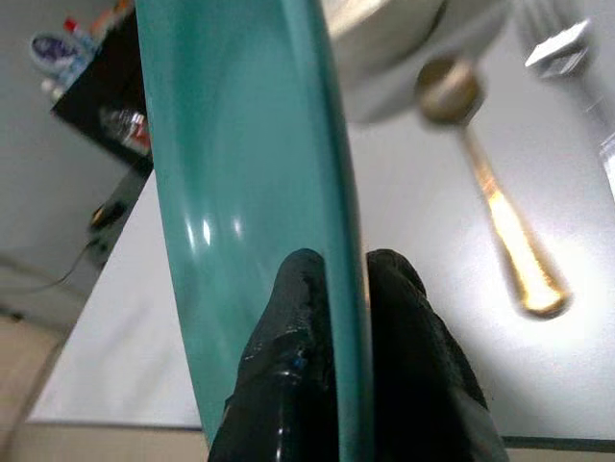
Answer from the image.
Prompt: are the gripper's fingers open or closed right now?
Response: closed on something

Prompt: When you look at this picture and think about how far things are from the camera, which would you say is nearer, pixel (231, 139) or pixel (417, 93)?
Response: pixel (231, 139)

Prompt: camera to pixel (508, 86) distance pls
Answer in m.
Response: 0.213

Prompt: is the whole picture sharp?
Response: no, it's pretty blurry, especially the cutlery and the background.

Prompt: Tell me how far it is between pixel (508, 86) and pixel (417, 93). Answer in m.
Response: 0.052

Prompt: What is the depth value of the gold metal spoon at (496, 207) in m?
Response: 0.186

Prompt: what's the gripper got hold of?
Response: a teal, smooth plate-like item

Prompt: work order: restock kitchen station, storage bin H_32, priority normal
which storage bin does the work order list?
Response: the work order lists storage bin H_32.

